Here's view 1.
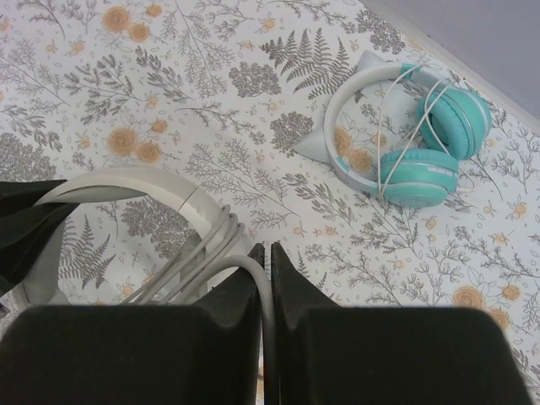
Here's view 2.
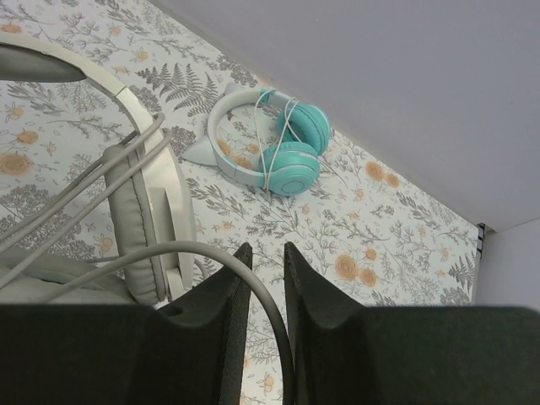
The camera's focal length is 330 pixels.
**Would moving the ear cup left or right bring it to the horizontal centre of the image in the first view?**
left

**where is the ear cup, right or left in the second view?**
left

